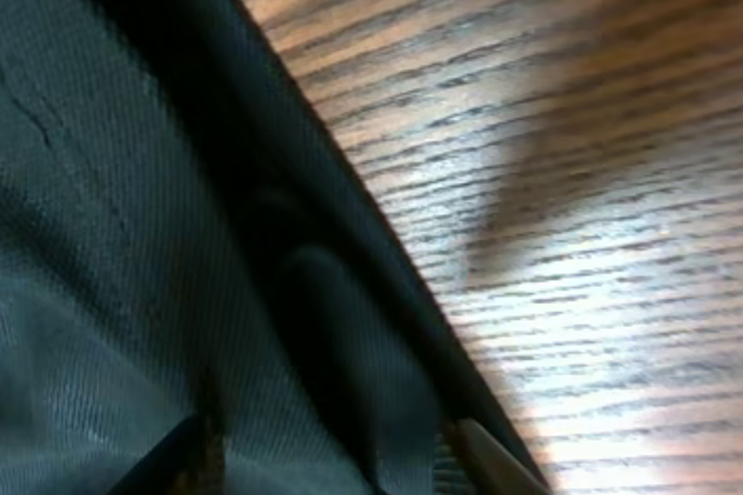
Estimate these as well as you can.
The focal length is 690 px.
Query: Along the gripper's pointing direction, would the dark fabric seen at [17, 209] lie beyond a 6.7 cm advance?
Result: no
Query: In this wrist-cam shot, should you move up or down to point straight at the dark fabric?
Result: up
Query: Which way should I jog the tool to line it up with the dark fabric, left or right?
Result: left
